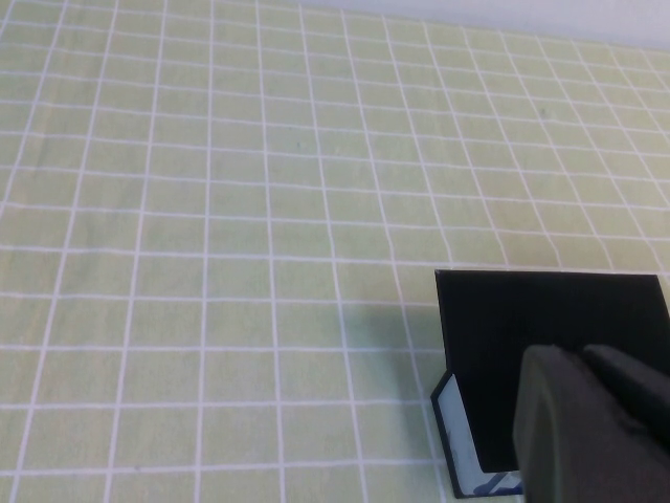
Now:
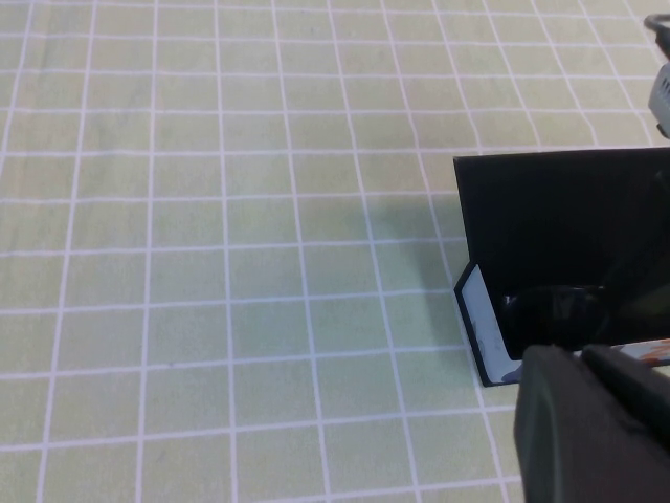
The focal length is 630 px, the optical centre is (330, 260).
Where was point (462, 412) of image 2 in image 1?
out of view
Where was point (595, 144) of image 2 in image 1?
[559, 266]
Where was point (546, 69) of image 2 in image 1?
[514, 193]
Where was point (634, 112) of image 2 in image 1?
[596, 237]
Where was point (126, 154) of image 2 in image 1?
[112, 252]
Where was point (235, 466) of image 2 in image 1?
out of view
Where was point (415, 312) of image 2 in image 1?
[385, 423]
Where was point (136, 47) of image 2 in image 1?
[131, 151]
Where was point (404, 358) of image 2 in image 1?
[373, 471]
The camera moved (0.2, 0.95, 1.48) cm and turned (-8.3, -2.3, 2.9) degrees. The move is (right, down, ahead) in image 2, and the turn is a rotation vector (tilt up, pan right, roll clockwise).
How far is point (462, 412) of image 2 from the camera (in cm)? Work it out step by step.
Match in image 1: out of view, so can't triangulate
Depth ≈ 36.4 cm
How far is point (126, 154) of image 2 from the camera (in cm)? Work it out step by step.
Match in image 1: (112, 252)
Lens distortion: small
Without the rotation = (112, 252) rotated by (8.3, 2.3, -2.9) degrees = (135, 171)
Disparity in y = 171 − 154 = 17 px
Pixels from centre = 171 − 260 = -89 px
Depth = (focal length × move down − pixels from centre × move ahead) ÷ disparity = (630 × 0.95 − (-89) × 1.48) ÷ 17 = (598.5 − (-131.72)) ÷ 17 = 730.22 ÷ 17 = 43.0 cm
